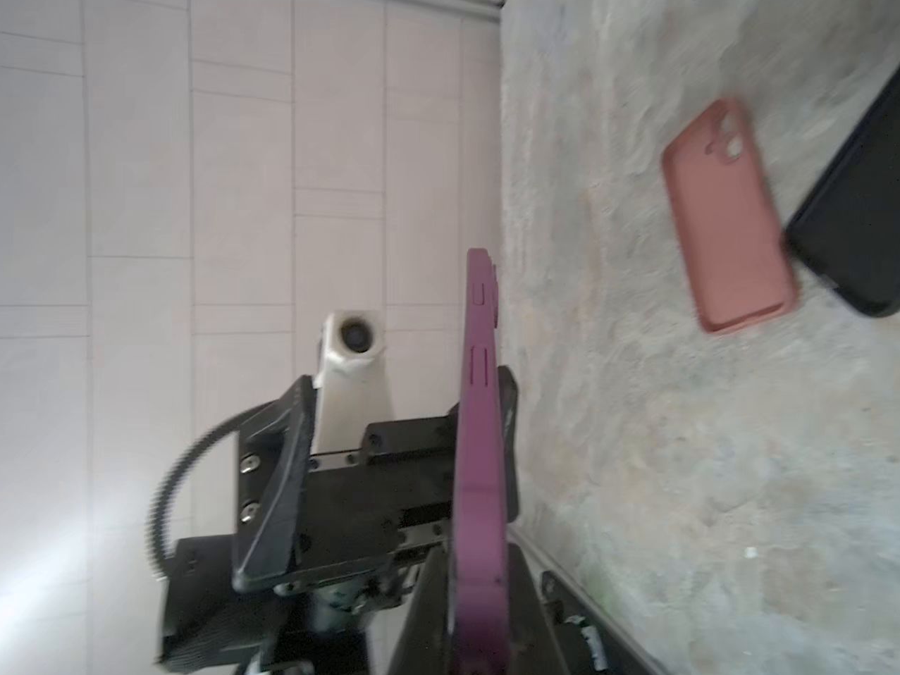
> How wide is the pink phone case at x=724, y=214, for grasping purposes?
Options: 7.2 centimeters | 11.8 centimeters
7.2 centimeters
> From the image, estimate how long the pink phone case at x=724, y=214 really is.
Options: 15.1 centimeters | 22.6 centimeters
15.1 centimeters
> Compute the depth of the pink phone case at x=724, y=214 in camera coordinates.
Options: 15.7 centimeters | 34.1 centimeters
34.1 centimeters
